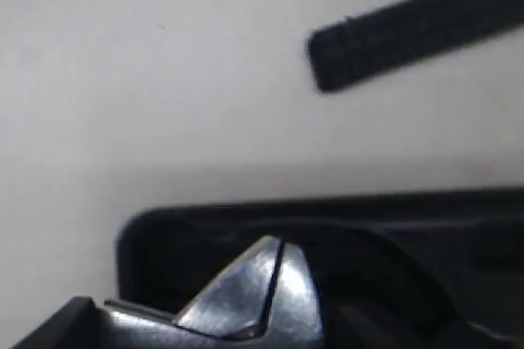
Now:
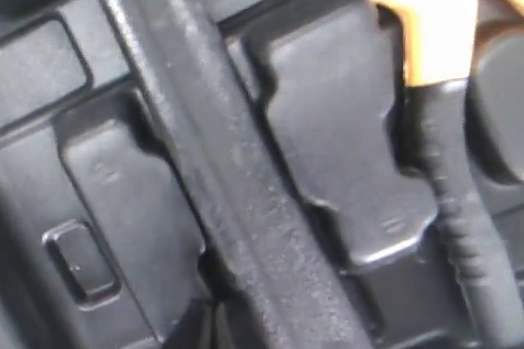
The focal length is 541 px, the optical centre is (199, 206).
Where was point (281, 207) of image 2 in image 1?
out of view
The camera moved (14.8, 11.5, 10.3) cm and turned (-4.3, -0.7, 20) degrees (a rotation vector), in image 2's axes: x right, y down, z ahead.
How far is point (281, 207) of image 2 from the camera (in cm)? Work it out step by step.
Same point in image 1: out of view, so can't triangulate
Depth ≈ 10.6 cm
